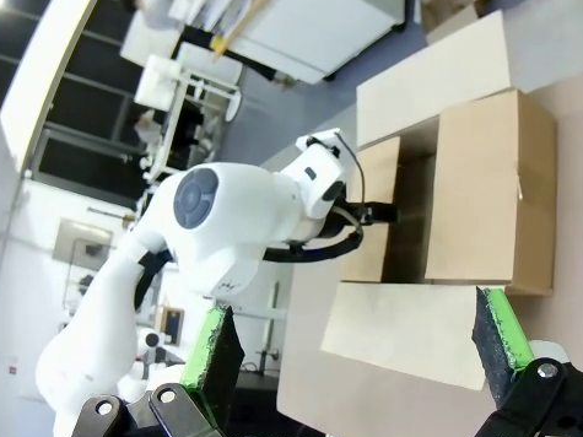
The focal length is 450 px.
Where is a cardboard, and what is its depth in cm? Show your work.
Pixel: (387, 325)
Endpoints: (400, 371), (421, 285)
Span in the image = sqrt((421 - 400)**2 + (371 - 285)**2) = 89 px
Real span ~ 12.2 cm
Distance = focal length * real span / span in the image = 450 * 12.2 / 89 = 61.7 cm
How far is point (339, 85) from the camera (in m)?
3.009
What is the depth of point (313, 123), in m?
3.170
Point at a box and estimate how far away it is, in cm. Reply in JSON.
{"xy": [468, 174], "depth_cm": 56.0}
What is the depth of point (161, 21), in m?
3.119
